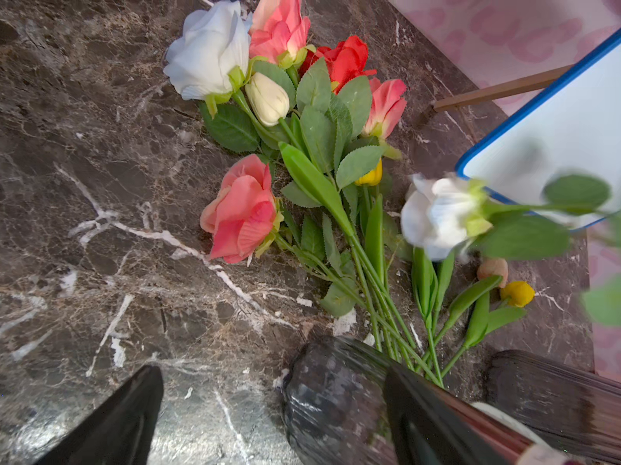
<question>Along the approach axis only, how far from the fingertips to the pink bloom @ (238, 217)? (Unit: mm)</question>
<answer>114 mm</answer>
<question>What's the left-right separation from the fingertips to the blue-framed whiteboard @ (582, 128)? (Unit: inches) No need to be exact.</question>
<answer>9 in to the right</answer>
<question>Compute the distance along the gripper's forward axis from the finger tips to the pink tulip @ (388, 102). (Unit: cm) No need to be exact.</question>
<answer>23 cm</answer>
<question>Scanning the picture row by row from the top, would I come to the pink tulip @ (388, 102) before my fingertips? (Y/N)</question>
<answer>Y</answer>
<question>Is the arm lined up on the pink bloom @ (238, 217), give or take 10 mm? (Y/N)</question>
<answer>N</answer>
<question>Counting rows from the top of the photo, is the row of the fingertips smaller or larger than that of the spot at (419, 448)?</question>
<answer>smaller</answer>
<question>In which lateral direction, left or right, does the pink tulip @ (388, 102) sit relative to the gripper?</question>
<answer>right</answer>
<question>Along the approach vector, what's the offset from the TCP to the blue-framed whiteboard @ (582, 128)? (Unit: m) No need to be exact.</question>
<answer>0.15 m</answer>
